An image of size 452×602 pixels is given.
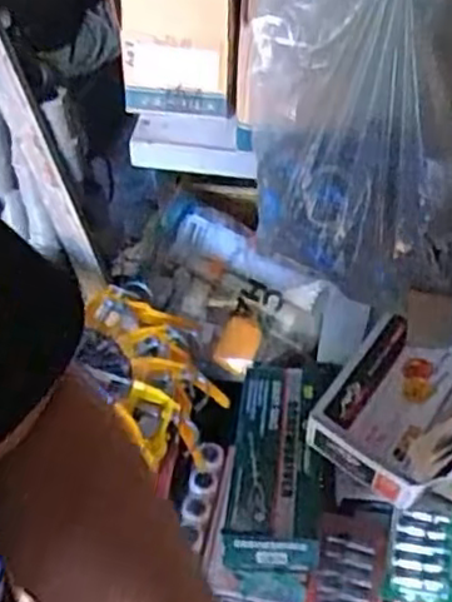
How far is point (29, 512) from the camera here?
16.23 inches

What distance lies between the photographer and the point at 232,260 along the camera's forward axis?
50.93 inches

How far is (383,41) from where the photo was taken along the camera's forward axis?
773 mm

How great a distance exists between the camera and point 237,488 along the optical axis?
1057 mm

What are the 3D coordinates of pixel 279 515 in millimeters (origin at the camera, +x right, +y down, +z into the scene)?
(69, 267, 1039)

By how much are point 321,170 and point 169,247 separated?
541 millimetres

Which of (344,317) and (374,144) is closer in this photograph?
(374,144)

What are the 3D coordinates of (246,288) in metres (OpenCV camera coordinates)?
(0.033, -0.022, 1.275)

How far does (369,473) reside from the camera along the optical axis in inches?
40.20

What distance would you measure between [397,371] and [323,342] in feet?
0.566

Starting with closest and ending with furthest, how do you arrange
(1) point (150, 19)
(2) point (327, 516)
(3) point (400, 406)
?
(1) point (150, 19), (3) point (400, 406), (2) point (327, 516)

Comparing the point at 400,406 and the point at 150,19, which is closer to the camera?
the point at 150,19

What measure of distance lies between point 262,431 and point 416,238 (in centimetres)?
43.1

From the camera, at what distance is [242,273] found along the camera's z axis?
128.6cm

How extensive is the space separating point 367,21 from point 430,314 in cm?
31.0

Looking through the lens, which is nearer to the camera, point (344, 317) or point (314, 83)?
point (314, 83)

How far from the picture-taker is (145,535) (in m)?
0.391

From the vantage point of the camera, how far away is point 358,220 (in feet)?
2.804

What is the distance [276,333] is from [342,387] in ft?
0.721

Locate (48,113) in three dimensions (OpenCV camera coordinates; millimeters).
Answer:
(-223, -237, 988)

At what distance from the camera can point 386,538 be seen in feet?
3.692

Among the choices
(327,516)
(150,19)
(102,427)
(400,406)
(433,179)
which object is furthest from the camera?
(327,516)

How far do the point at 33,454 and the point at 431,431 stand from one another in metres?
0.660
